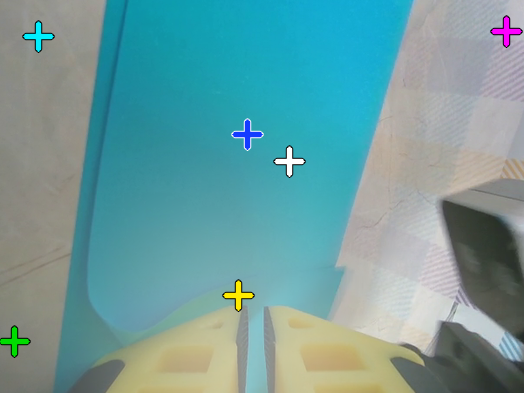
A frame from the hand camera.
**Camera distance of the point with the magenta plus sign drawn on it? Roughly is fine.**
around 24cm

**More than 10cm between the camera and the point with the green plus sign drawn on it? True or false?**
false

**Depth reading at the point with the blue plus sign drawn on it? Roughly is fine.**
around 7cm

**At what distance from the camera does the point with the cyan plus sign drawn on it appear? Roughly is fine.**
around 4cm

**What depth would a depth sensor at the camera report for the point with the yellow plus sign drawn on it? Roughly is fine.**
around 9cm

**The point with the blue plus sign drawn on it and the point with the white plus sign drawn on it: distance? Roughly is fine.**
around 2cm

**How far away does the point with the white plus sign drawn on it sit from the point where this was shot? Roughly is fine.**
around 9cm

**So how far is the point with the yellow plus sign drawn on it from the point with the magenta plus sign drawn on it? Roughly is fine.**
around 28cm

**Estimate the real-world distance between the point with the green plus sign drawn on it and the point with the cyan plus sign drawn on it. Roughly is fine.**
around 4cm

